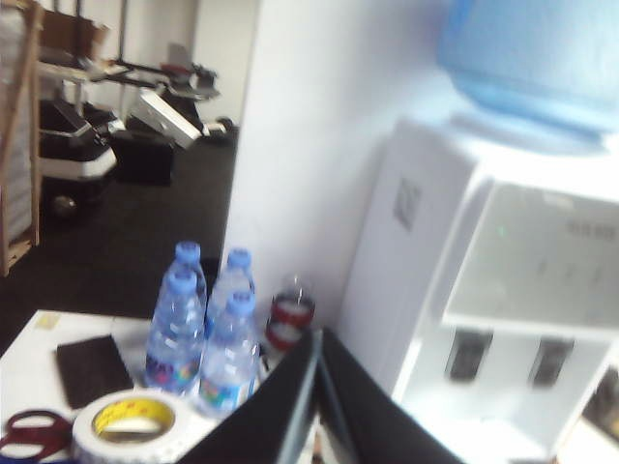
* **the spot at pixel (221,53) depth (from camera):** 4827 mm
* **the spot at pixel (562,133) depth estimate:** 468 mm
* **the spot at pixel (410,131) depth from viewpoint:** 547 mm
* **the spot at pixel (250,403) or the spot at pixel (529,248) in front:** the spot at pixel (250,403)
